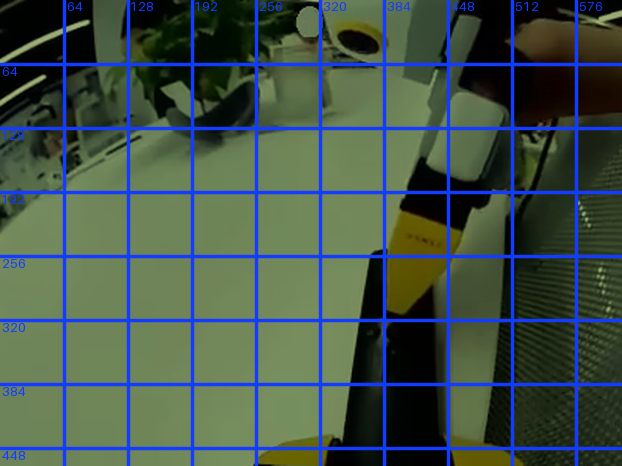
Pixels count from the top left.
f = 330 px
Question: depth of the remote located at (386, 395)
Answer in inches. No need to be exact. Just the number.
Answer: 4

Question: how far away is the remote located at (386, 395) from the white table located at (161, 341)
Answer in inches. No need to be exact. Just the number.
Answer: 6

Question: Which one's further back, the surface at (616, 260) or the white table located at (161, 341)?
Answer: white table located at (161, 341)

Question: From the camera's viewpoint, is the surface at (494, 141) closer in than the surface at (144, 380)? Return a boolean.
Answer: true

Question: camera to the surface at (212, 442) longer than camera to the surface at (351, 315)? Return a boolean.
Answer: false

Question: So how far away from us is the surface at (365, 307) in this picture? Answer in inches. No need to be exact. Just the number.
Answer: 6

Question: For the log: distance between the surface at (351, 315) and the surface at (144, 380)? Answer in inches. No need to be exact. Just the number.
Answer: 5

